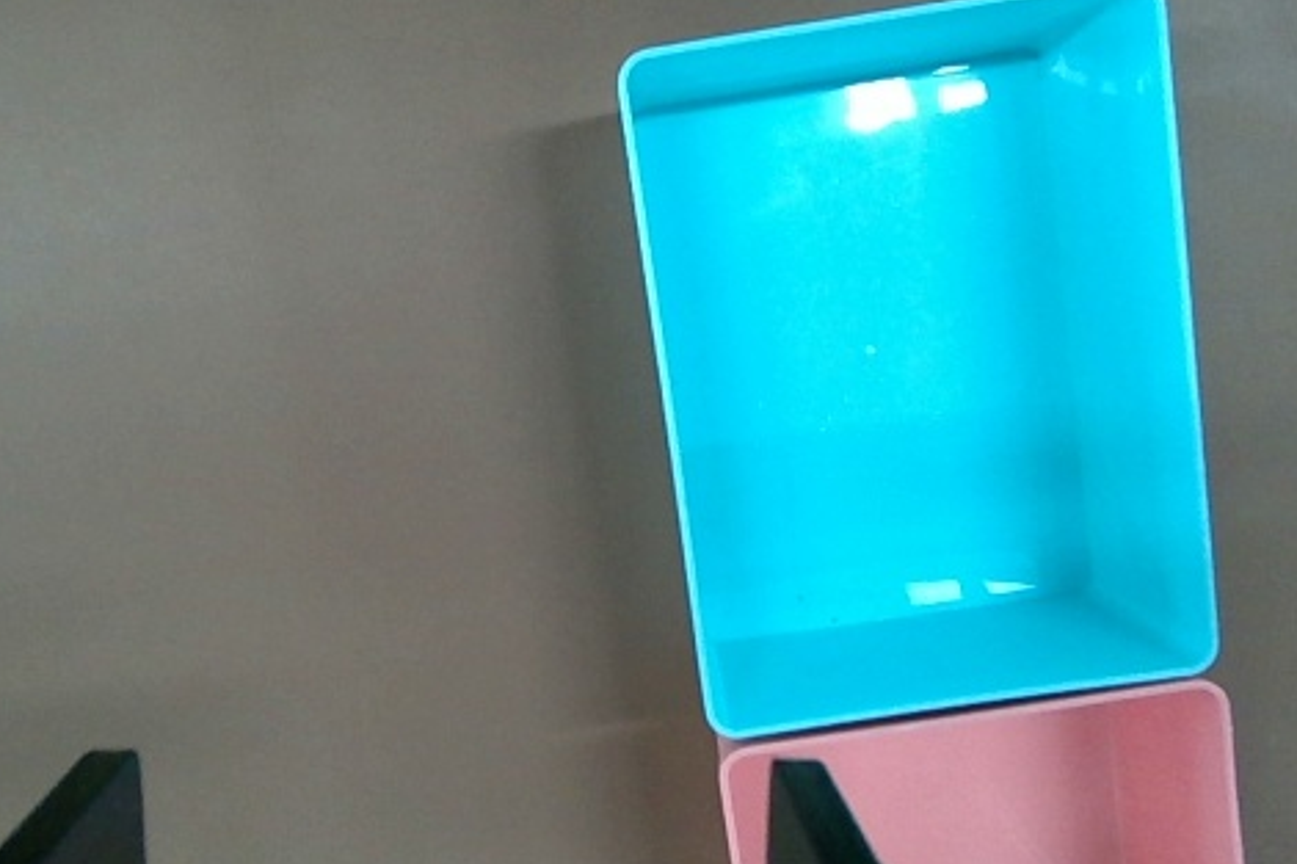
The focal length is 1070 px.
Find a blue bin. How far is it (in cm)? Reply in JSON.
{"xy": [912, 230], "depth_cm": 57.0}
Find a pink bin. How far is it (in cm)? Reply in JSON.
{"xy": [1085, 815], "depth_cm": 59.9}
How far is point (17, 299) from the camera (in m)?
0.59
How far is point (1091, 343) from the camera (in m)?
0.55
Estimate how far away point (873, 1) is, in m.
0.56
